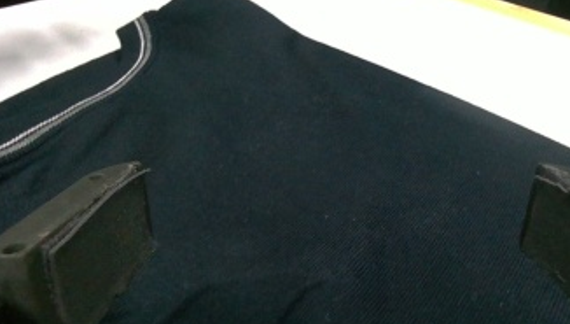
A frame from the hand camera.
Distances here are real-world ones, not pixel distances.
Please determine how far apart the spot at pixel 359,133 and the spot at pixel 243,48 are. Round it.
about 13 cm
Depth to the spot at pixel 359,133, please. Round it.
about 23 cm
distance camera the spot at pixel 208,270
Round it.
about 17 cm
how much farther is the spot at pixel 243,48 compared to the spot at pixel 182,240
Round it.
about 12 cm
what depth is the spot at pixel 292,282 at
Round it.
about 16 cm
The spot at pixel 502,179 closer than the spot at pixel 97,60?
yes
